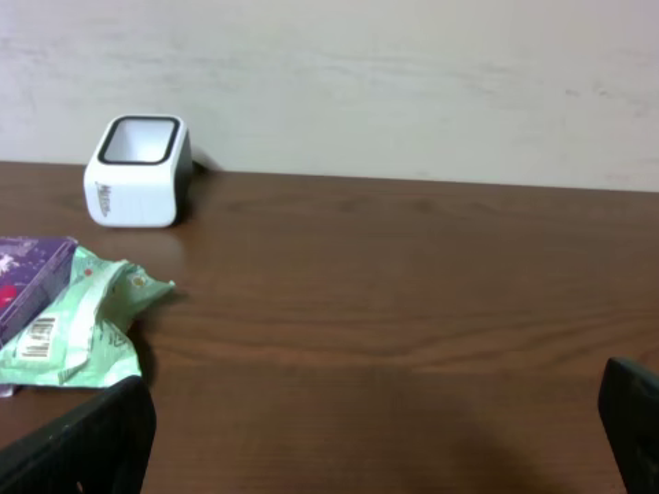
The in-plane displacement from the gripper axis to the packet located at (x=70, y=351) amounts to 179 millimeters to the left and 100 millimeters down.
